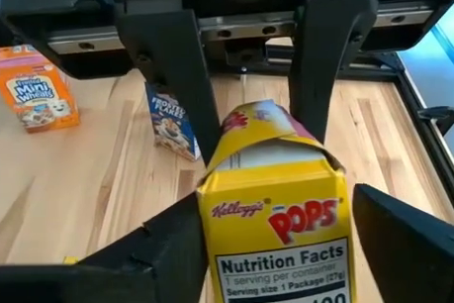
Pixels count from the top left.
distance left right from fingers to the blue cereal box near 169,120? Report lengths in cm. Left by 13.1 centimetres
Forward gap along the tool axis between gripper tips and the blue cereal box near 169,120? Report lengths in cm. 31.9 centimetres
Tell me the gap between the fingertips and the yellow cereal box near 275,207. Report lengths in cm. 2.7 centimetres
